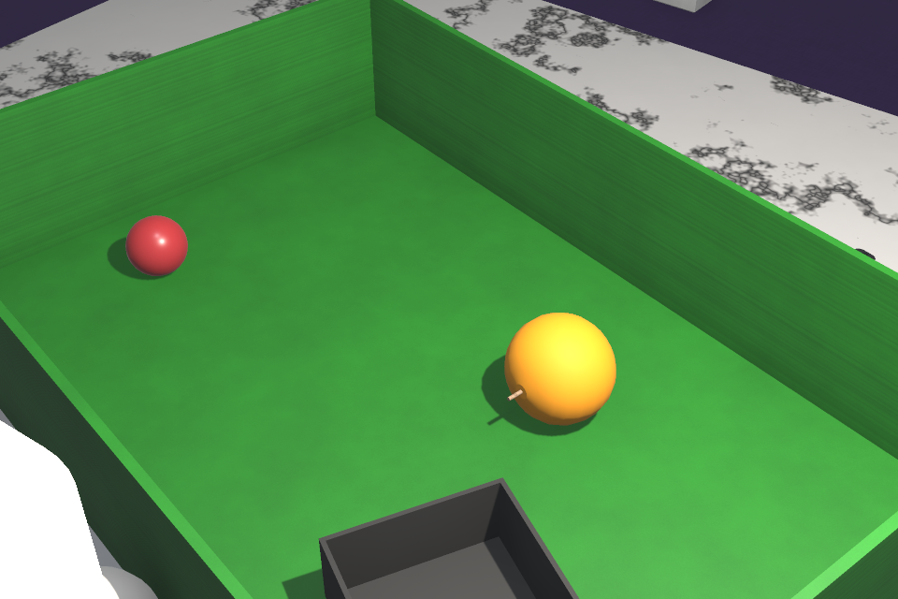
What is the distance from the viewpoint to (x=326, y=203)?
939mm

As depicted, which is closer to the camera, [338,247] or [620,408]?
[620,408]

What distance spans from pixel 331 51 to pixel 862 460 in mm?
514

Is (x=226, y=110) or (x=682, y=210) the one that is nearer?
(x=682, y=210)

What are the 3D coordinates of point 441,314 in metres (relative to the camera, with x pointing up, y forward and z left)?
(-0.010, 0.834, 0.005)

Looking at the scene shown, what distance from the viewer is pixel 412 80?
97.4 cm

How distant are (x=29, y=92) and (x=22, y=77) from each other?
3.0 centimetres

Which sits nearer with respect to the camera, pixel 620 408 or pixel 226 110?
pixel 620 408

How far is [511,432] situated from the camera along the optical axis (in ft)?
2.446

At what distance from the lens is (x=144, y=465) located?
72.6 centimetres

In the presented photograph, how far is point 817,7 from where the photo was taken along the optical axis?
3.062 metres

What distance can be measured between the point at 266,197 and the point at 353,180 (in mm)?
70

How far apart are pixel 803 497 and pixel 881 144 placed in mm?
415

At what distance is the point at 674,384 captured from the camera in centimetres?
77.8

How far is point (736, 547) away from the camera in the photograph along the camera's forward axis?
0.675 metres

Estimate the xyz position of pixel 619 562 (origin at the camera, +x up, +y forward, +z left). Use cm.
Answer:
(-14.4, 66.8, -9.4)

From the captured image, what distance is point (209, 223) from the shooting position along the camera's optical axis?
0.919 metres

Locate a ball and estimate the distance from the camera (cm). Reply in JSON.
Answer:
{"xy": [156, 245], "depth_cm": 84.1}
